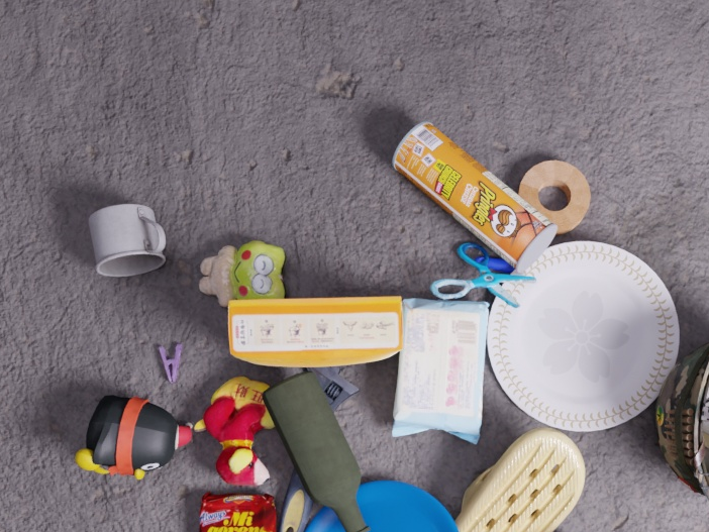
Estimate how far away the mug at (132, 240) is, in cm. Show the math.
Edges: (91, 239), (165, 239)
Physical span parallel to the image plane: about 9.3 cm
Span in the image = 165 - 91 = 74 px
Focal length: about 930 px
Depth = focal length * physical span / span in the image = 930 * 9.3 / 74 = 116.9 cm
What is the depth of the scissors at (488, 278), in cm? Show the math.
Edges: (465, 242), (531, 280)
Physical span parallel to the image plane: about 9.7 cm
Span in the image = sqrt((531 - 465)^2 + (280 - 242)^2) = 76 px
Depth = focal length * physical span / span in the image = 930 * 9.7 / 76 = 118.7 cm
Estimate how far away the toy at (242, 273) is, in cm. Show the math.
Edges: (198, 284), (284, 284)
Physical span parallel to the image plane: about 10.9 cm
Span in the image = 284 - 198 = 86 px
Depth = focal length * physical span / span in the image = 930 * 10.9 / 86 = 117.9 cm
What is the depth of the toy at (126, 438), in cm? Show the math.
Edges: (98, 402), (191, 441)
Physical span parallel to the image plane: about 12.3 cm
Span in the image = sqrt((191 - 98)^2 + (441 - 402)^2) = 101 px
Depth = focal length * physical span / span in the image = 930 * 12.3 / 101 = 113.3 cm
